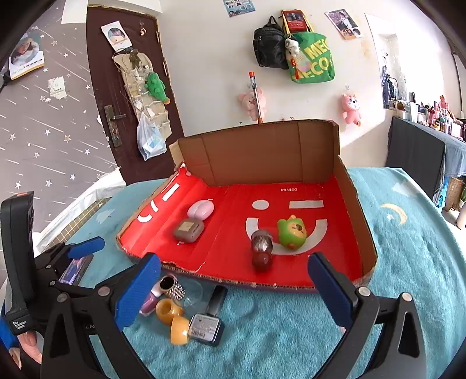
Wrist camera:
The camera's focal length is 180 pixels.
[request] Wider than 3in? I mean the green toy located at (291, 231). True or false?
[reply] False
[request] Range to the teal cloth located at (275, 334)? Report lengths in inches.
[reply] It's 6in away.
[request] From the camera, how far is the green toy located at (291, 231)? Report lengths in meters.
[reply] I'd estimate 0.22m.
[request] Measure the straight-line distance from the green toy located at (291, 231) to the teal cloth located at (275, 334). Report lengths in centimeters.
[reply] The distance is about 13cm.
